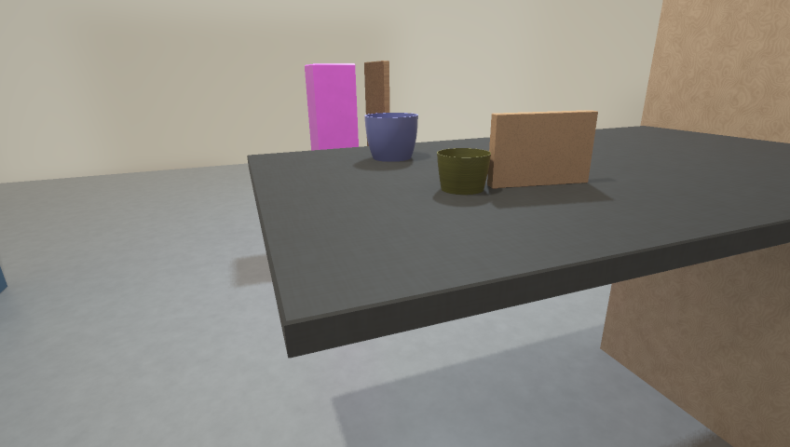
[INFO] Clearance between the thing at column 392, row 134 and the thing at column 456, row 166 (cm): 17 centimetres
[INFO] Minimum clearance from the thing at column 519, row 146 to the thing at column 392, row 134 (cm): 21 centimetres
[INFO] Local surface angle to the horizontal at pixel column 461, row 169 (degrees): 83 degrees
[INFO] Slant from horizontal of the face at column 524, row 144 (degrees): 90 degrees
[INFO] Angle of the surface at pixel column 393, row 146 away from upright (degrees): 12 degrees
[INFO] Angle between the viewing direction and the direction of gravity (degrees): 70 degrees
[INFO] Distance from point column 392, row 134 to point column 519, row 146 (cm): 26 centimetres
